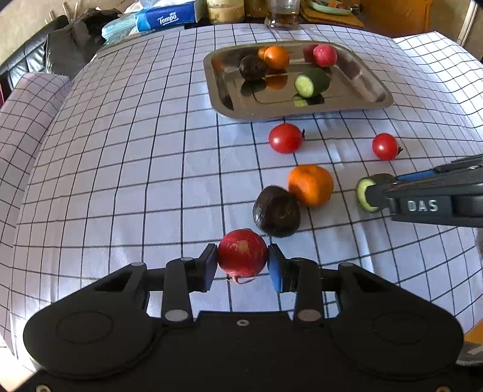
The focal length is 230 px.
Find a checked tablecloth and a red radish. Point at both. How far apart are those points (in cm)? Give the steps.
Checked tablecloth: pixel (120, 150), depth ≈ 26.0 cm
Red radish: pixel (242, 252), depth ≈ 14.1 cm
Difference across the image ≈ 18.8 cm
Depth difference = 26.0 - 14.1 = 11.9 cm
Total distance = √(difference across the image² + depth difference²) = √(18.8² + 11.9²) = 22.2 cm
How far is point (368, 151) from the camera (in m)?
0.244
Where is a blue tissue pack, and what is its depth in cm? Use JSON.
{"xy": [167, 19], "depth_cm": 39.6}
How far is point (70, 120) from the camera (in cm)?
30.7
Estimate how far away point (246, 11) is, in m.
0.431
